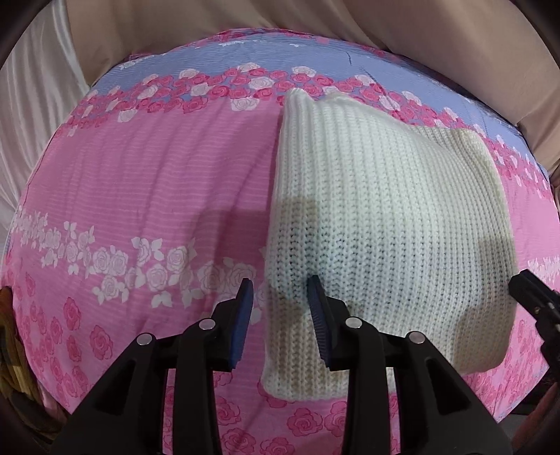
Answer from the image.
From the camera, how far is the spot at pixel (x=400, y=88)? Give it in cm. About 28.1cm.
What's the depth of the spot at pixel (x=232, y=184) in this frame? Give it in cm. About 19.2cm from the camera.
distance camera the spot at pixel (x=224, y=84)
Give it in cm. 25.7cm, roughly.
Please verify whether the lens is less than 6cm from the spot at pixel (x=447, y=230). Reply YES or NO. NO
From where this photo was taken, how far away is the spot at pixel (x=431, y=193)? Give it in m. Maybe 0.135m.
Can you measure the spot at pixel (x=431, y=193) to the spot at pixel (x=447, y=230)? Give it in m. Roughly 0.033m.
